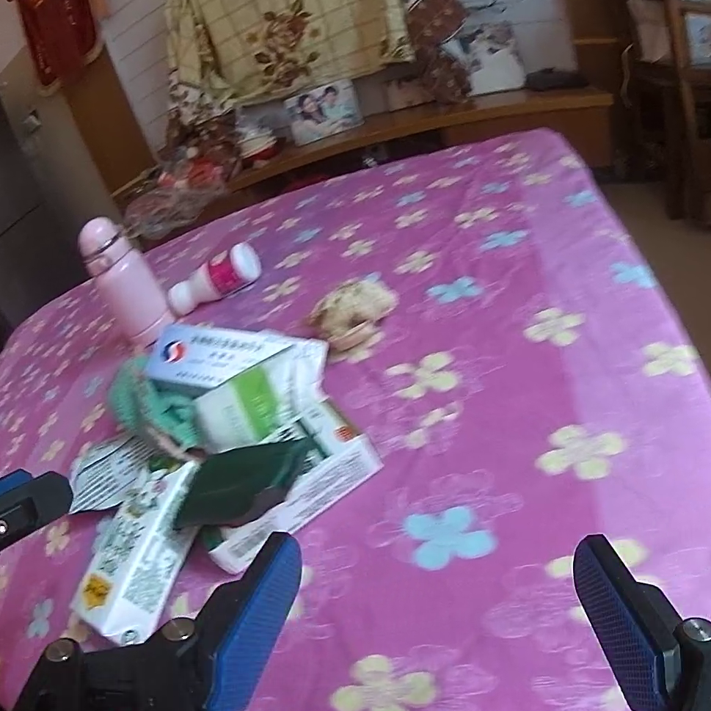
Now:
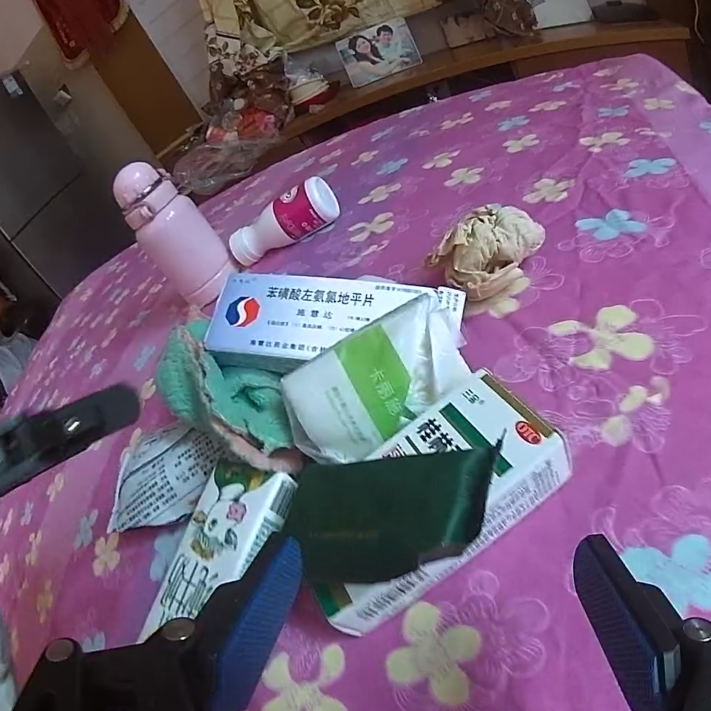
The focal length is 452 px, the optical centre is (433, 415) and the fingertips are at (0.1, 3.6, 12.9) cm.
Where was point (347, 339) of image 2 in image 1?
[239, 374]
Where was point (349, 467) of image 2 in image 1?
[228, 454]
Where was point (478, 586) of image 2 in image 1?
[313, 539]
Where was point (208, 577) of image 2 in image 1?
[137, 529]
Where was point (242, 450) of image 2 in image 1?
[166, 445]
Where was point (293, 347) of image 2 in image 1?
[204, 379]
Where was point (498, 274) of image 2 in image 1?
[352, 331]
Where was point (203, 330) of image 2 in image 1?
[144, 363]
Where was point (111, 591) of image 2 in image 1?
[60, 566]
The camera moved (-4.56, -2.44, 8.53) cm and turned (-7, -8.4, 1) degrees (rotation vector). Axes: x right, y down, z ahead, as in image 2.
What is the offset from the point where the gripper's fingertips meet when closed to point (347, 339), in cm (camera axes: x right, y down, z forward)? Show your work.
Match in image 1: (239, 374)
Lens distortion: too large to triangulate
Estimated depth ≈ 18.8 cm
Right of the camera = (x − centre x) × depth / focal length = (347 − 433) × 18.8 / 452 = -3.6 cm
Down from the camera = (y − centre y) × depth / focal length = (339 − 415) × 18.8 / 452 = -3.2 cm
From the fingertips = (right, down, depth) − fingertips = (-3.6, -3.2, 18.8) − (0.1, 3.6, 12.9) = (-3.7, -6.8, 5.9) cm
Between the fingers? no
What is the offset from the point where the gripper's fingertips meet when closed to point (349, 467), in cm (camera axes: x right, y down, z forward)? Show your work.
Match in image 1: (228, 454)
Lens distortion: large, but it mostly cancels out here
Without the rotation = (228, 454) rotated by (7, 8.4, -1) degrees = (304, 401)
Disparity in y = 401 − 467 = -66 px
Pixels from centre = 401 − 415 = -14 px
Depth = (focal length × move down − pixels from centre × move ahead) / disparity = (452 × (-2.44) − (-14) × 8.53) / (-66) = (-1102.88 − (-119.42)) / (-66) = -983.46 / (-66) = 14.9 cm
Right of the camera = (x − centre x) × depth / focal length = (349 − 433) × 14.9 / 452 = -2.8 cm
Down from the camera = (y − centre y) × depth / focal length = (467 − 415) × 14.9 / 452 = 1.7 cm
From the fingertips = (right, down, depth) − fingertips = (-2.8, 1.7, 14.9) − (0.1, 3.6, 12.9) = (-2.9, -1.9, 2.0) cm
Between the fingers? no
